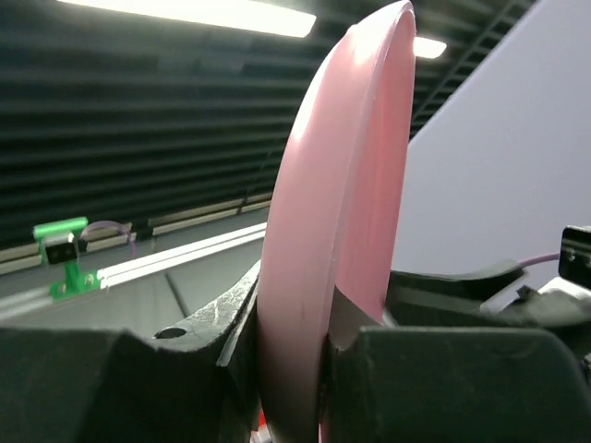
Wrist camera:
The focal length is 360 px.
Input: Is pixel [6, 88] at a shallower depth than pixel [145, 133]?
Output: Yes.
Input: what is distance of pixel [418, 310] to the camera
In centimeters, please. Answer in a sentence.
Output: Looking through the camera, pixel [418, 310] is about 23 cm away.
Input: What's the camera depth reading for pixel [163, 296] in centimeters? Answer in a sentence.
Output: Measured from the camera, pixel [163, 296] is 326 cm away.
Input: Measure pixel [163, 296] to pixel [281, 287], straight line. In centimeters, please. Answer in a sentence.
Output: Measured in 3D, the distance from pixel [163, 296] to pixel [281, 287] is 349 cm.
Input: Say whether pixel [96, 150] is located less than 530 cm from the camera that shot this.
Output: Yes.
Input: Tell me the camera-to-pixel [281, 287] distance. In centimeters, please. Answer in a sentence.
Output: Relative to the camera, pixel [281, 287] sits at a depth of 8 cm.
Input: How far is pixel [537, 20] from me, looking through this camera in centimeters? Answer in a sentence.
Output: The distance between the lens and pixel [537, 20] is 58 cm.
